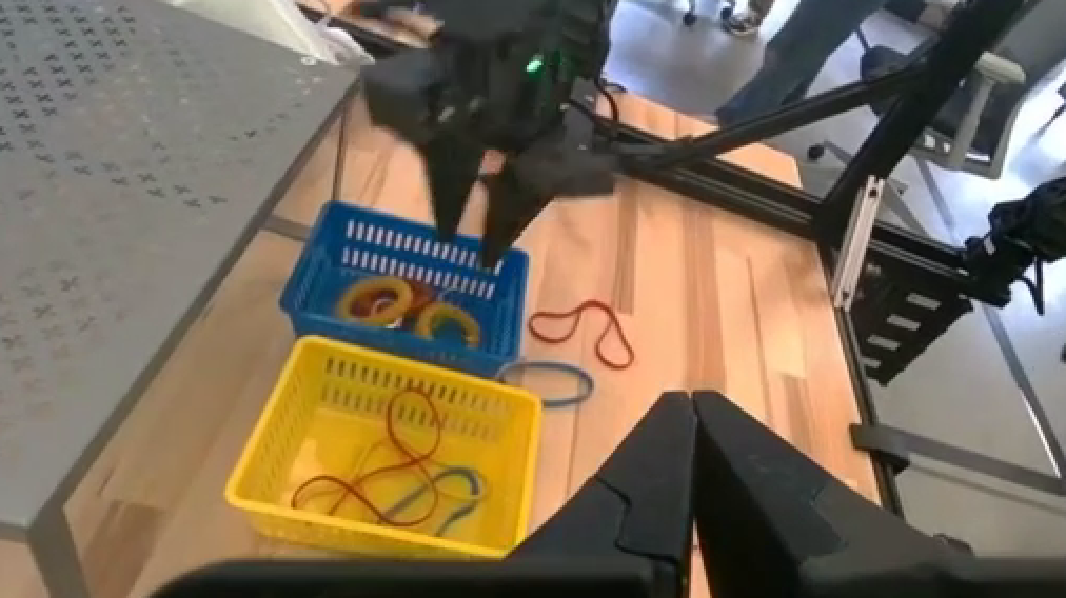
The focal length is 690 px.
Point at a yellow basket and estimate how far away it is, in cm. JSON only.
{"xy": [319, 436], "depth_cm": 42.5}
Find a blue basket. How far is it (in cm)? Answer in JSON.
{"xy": [365, 243], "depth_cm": 51.3}
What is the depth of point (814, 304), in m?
0.741
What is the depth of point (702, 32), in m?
3.362
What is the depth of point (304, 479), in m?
0.404
